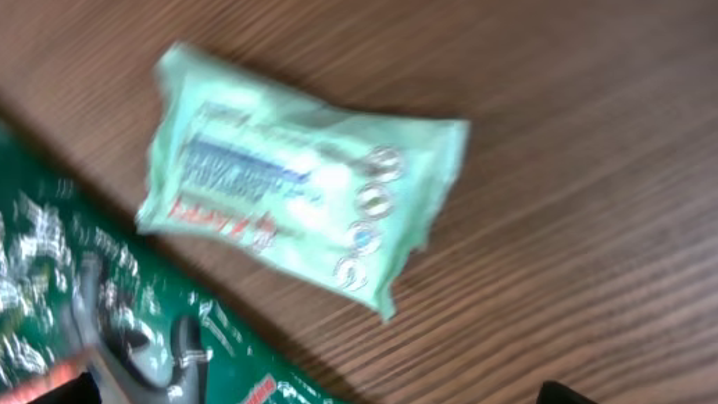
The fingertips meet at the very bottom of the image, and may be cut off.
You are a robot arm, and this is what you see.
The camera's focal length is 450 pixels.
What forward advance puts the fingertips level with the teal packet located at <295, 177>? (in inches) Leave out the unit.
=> 3.7
